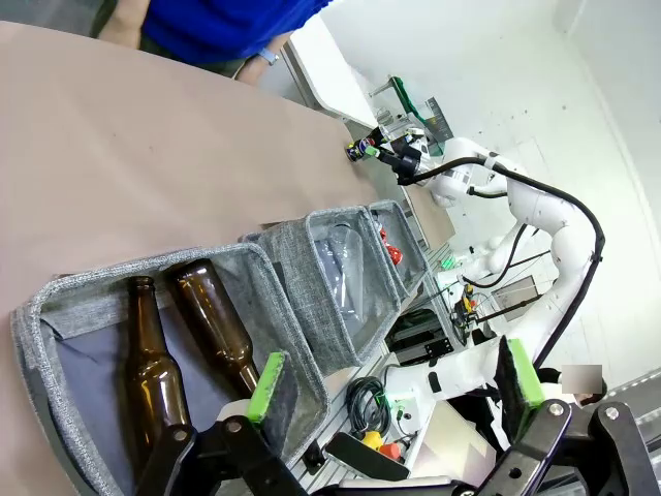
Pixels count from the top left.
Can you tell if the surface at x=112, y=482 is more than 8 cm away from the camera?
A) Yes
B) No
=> A
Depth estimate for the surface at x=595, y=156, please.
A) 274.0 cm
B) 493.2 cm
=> A
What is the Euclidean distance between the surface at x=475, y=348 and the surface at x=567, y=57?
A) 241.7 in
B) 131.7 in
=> B
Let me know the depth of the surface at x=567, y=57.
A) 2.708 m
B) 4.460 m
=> A
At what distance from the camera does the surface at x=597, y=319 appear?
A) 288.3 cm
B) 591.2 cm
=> A
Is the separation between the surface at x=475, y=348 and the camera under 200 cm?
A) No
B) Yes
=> B
